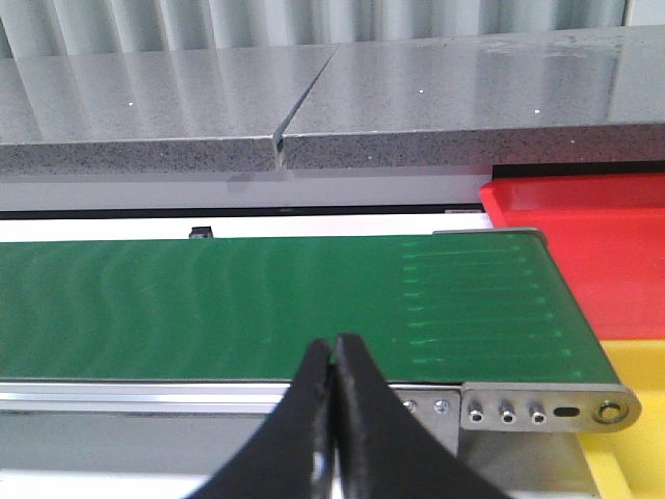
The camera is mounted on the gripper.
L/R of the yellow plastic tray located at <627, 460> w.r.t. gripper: Right
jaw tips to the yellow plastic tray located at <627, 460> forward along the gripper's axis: 13 cm
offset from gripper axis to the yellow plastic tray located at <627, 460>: Right: 16 cm, then down: 14 cm
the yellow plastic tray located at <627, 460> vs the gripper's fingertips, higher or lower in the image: Lower
